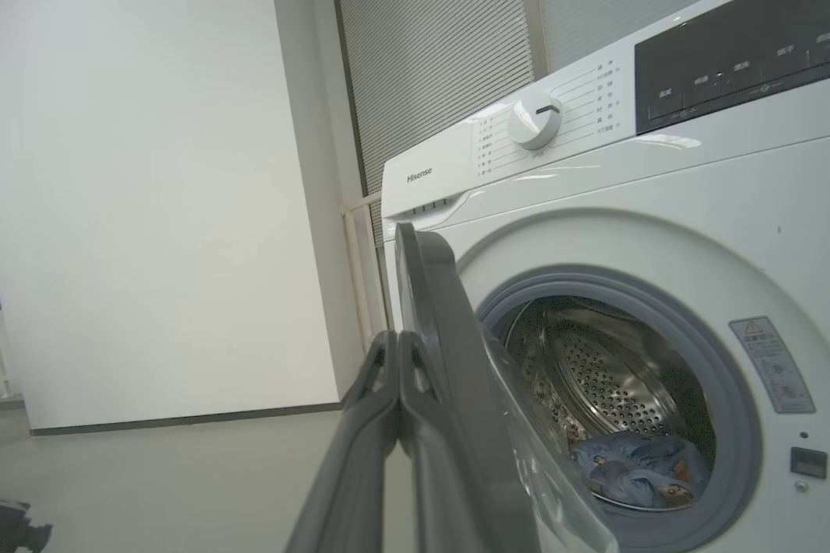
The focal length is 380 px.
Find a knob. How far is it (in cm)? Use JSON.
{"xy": [537, 111], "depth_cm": 38.3}
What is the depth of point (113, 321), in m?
1.789
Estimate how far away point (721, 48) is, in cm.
27.0
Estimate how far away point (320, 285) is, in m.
1.651
